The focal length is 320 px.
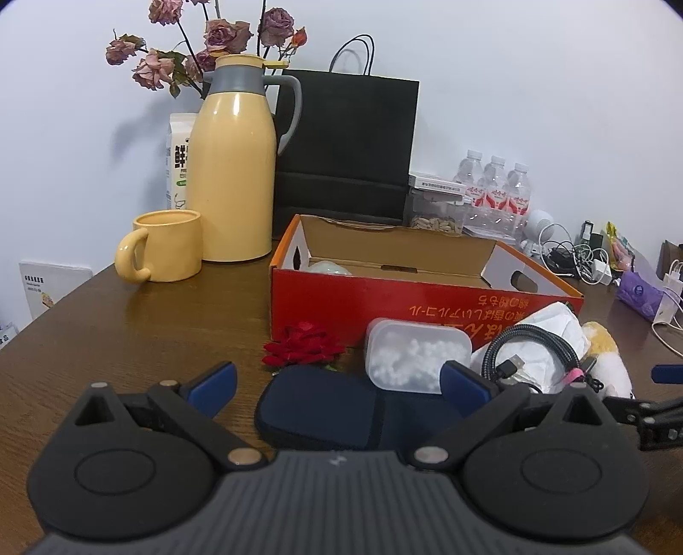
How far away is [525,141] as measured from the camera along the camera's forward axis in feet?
2.015

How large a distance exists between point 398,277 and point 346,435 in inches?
12.97

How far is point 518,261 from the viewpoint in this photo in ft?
1.359

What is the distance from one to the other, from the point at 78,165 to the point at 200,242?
2.022 ft

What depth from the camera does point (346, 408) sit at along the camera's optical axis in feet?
0.576

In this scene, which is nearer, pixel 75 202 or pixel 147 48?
pixel 147 48

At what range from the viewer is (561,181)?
25.53 inches

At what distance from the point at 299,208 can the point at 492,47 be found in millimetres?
598

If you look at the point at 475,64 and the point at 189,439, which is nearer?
the point at 189,439

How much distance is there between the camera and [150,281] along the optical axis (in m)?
0.360

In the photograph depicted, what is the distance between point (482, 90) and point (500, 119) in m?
0.081

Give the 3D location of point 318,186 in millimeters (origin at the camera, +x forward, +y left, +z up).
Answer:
(556, 39, 177)

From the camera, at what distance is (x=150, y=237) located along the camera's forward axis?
13.15 inches

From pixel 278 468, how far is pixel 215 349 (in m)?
0.225

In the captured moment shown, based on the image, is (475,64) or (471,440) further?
(475,64)

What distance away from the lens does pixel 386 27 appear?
520 millimetres

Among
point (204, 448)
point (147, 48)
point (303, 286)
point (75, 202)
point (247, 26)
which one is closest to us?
point (204, 448)

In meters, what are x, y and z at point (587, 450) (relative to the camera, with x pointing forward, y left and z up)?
(0.048, -0.056, -0.037)

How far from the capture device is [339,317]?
0.267 m

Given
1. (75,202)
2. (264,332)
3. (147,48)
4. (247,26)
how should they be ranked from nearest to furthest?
(264,332), (247,26), (147,48), (75,202)

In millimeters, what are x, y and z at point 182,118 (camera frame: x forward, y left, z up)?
(452, 274, 289)

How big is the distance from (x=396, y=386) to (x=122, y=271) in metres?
0.314

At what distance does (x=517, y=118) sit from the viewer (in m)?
0.594
